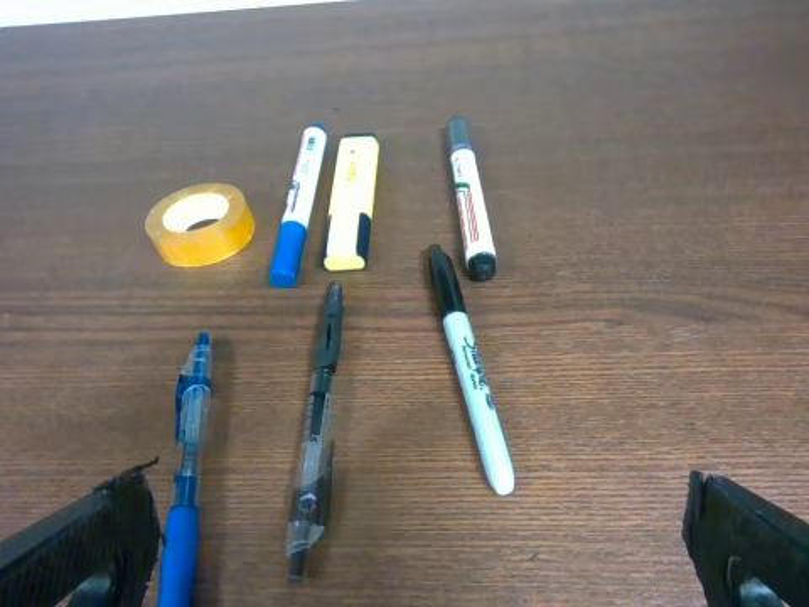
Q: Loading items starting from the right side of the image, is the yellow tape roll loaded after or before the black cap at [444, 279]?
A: After
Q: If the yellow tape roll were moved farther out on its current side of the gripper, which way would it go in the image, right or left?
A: Left
